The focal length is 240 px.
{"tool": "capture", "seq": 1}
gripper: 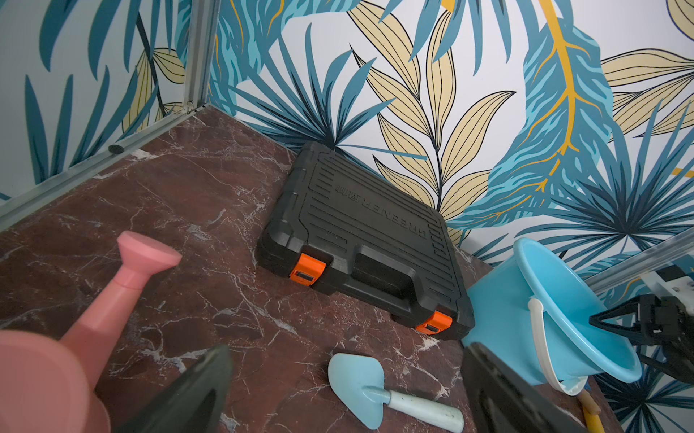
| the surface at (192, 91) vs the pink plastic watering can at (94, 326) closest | the pink plastic watering can at (94, 326) |
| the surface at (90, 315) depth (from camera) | 16.5 centimetres |
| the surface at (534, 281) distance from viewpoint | 34.7 centimetres |
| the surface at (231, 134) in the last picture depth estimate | 49.9 centimetres |
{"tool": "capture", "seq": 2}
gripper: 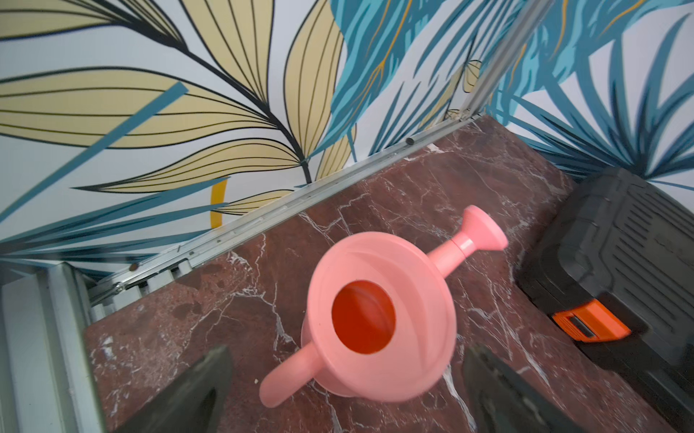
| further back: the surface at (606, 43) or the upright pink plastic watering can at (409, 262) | the surface at (606, 43) |
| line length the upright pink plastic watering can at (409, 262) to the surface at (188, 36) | 21.3 centimetres |
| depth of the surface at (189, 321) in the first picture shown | 26.8 centimetres |
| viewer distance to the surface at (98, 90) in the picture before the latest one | 33.8 centimetres |
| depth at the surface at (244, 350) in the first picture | 27.8 centimetres |
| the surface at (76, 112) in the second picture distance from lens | 16.0 centimetres |
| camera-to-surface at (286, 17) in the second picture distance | 19.8 centimetres |
